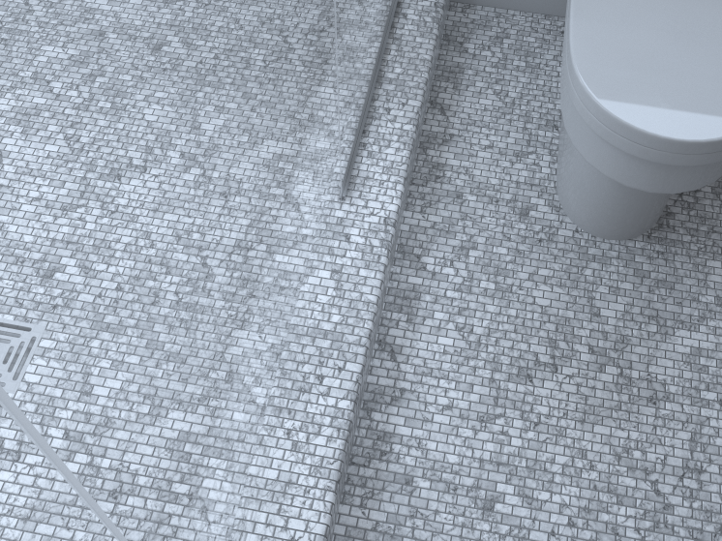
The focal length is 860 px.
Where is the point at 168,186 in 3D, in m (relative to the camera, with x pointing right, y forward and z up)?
(-0.43, 1.95, 0.19)

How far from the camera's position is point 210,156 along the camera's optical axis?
1.94m

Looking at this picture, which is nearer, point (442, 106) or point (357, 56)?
point (442, 106)

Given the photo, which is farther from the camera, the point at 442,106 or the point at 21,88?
the point at 21,88

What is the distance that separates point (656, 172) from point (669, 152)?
0.06 metres

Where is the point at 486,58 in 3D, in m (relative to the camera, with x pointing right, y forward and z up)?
(0.30, 2.03, 0.50)

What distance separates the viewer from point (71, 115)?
7.25 feet

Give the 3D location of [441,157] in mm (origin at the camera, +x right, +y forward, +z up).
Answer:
(176, 1869, 247)

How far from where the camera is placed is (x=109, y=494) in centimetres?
174

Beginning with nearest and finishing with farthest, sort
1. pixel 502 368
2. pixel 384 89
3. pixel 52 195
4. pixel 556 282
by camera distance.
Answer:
pixel 502 368 < pixel 556 282 < pixel 384 89 < pixel 52 195

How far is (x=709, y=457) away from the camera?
149 centimetres

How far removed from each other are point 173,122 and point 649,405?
1239mm

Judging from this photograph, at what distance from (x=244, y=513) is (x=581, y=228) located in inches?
35.5

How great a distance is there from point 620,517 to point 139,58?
1.58 meters

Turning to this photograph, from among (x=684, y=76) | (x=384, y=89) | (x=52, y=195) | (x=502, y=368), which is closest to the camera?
(x=684, y=76)

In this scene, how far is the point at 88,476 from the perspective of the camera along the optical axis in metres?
1.79

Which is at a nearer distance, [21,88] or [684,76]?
[684,76]

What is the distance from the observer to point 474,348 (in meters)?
1.61

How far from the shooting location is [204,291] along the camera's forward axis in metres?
1.77

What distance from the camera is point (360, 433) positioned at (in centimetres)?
152

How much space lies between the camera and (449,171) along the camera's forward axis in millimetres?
1846

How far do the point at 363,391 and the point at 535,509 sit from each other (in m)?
0.36

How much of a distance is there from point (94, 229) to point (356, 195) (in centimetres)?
71
